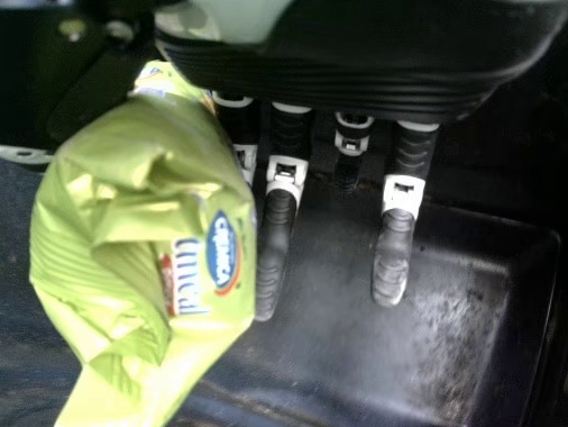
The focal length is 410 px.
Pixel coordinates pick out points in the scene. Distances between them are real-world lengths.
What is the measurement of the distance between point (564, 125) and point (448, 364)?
0.200m

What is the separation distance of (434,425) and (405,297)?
10.4 centimetres

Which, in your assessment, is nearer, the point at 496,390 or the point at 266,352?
the point at 496,390

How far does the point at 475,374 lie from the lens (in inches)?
10.71

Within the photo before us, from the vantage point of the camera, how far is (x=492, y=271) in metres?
0.289

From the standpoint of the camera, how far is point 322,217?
1.172 feet

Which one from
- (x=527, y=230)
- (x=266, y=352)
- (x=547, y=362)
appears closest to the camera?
(x=547, y=362)

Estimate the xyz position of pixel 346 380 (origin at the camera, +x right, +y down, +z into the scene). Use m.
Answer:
(0.048, 0.134, 0.311)

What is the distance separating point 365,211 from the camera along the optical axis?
13.51 inches

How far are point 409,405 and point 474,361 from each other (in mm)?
60

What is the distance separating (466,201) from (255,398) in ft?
0.722

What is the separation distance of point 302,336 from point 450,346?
0.395 feet

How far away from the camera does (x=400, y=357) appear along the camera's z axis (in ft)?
0.986

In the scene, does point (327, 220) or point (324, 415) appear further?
point (327, 220)

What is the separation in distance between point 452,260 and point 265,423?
0.612 ft

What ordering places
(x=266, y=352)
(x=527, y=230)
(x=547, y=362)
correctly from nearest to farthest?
(x=547, y=362), (x=527, y=230), (x=266, y=352)

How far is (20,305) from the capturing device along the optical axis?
223 millimetres

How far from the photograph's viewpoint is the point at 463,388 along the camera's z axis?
10.75 inches

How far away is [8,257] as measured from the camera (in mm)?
216

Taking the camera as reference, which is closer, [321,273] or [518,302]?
[518,302]

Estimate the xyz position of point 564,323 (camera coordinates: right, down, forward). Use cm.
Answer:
(16.9, 7.0, 20.8)

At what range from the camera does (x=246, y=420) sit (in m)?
0.265

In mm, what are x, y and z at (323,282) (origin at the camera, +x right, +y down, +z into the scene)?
(33, 58, 343)
